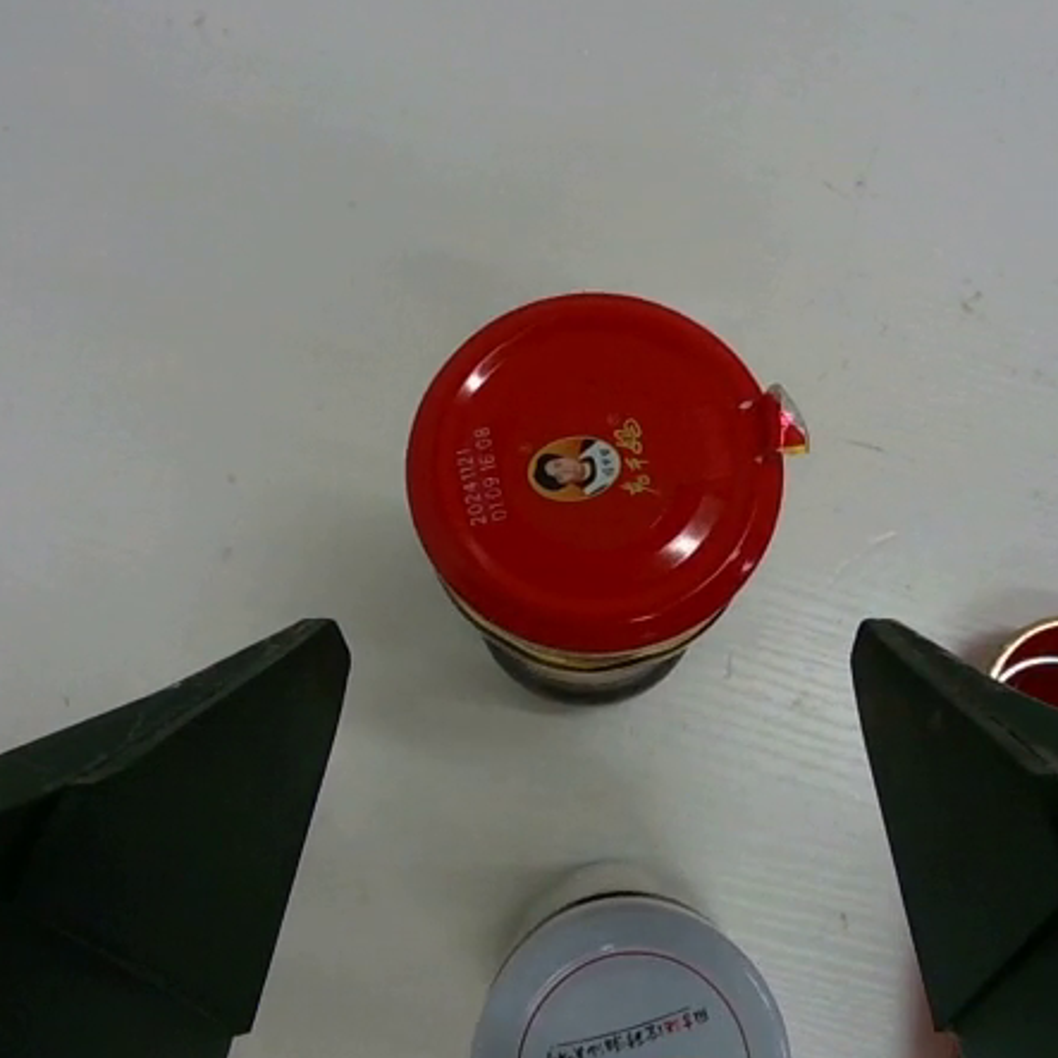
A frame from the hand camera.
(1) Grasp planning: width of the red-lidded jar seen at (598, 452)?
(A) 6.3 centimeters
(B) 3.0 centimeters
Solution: A
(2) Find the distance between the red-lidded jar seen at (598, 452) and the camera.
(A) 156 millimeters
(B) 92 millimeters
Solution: A
